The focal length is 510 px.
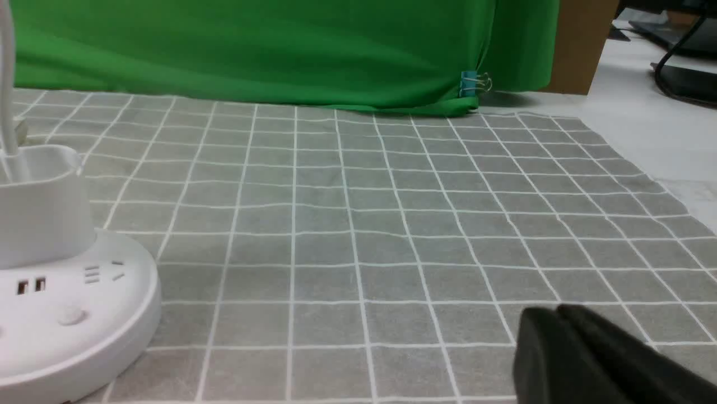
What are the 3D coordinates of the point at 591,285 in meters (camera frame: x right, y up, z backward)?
(0.167, -0.056, -0.383)

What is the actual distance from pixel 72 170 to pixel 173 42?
321mm

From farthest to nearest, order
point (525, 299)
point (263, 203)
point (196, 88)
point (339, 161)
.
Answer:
point (196, 88) > point (339, 161) > point (263, 203) > point (525, 299)

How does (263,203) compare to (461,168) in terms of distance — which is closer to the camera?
(263,203)

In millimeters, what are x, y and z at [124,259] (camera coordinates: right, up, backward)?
(-155, -31, -324)

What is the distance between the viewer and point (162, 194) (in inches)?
16.95

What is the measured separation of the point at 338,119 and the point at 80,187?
32.2 centimetres

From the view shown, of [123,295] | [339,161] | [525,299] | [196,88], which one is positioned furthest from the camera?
[196,88]

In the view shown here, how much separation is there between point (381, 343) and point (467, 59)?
0.395m

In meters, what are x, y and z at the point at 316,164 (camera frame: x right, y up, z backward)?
(-0.051, 0.045, -0.495)

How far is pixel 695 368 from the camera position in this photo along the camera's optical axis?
325mm

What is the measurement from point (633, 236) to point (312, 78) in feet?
1.243

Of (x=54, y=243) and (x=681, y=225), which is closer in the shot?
(x=54, y=243)

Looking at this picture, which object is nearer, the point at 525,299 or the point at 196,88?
the point at 525,299

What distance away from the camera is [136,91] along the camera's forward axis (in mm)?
591

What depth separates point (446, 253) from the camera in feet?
1.308

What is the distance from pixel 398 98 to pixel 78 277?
408mm

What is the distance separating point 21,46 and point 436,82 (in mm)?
466

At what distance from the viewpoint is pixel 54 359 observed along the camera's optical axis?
0.259 meters

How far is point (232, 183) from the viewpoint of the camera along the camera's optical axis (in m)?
0.455

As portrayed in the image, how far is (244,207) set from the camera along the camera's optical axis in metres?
0.427

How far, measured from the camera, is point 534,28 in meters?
0.603

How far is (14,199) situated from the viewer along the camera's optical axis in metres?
0.285
